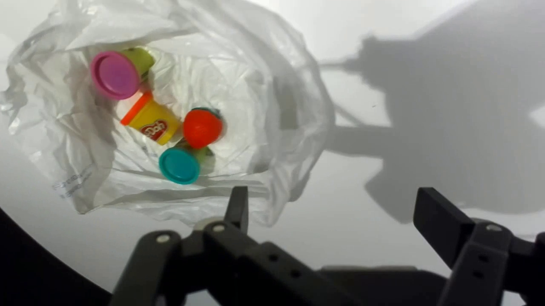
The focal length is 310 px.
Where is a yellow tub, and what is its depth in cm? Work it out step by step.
Location: (159, 115)
Opposite edges: (132, 105), (171, 138)
Apparent size = sqrt((171 - 132)^2 + (138 - 105)^2) = 51 px
True size ≈ 5.7 cm
Distance from the camera = focal length * true size / apparent size = 310 * 5.7 / 51 = 34.6 cm
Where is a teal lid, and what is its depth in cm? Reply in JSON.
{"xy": [179, 165], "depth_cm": 37.8}
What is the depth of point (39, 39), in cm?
29.2
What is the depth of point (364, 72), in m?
0.343
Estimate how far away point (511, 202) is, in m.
0.396
